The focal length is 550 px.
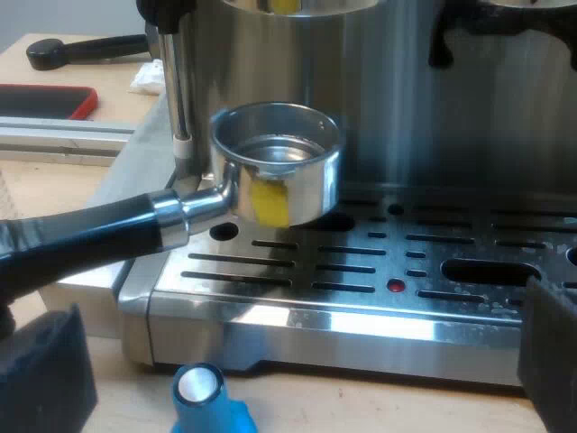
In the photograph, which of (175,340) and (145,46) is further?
(145,46)

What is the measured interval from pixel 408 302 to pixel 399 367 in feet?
0.121

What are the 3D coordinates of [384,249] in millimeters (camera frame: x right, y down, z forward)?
(55, 15, 344)

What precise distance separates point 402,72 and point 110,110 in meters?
0.369

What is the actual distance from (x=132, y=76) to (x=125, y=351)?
41.9 centimetres

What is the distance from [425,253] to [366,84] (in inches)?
4.43

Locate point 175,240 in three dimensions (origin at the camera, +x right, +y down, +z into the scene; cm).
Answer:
(-5.5, 0.6, 24.9)

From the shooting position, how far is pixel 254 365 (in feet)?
1.140

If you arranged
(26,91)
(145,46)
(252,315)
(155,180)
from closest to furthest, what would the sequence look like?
(252,315), (155,180), (26,91), (145,46)

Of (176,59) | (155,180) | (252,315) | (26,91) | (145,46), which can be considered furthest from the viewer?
(145,46)

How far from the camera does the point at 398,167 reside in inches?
15.08

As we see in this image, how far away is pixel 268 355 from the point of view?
0.320 m

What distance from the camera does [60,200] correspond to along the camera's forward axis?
482mm

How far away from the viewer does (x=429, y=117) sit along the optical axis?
1.174ft

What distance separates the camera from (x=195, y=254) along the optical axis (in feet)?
1.133

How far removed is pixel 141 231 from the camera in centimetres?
23.9

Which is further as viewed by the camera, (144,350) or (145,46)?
(145,46)

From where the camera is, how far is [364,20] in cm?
32.6

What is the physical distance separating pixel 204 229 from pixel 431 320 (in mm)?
135

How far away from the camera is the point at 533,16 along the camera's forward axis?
28.0cm

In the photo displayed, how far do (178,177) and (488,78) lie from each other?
22.5 cm

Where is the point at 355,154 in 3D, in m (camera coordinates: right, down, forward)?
(0.041, -0.049, 0.381)
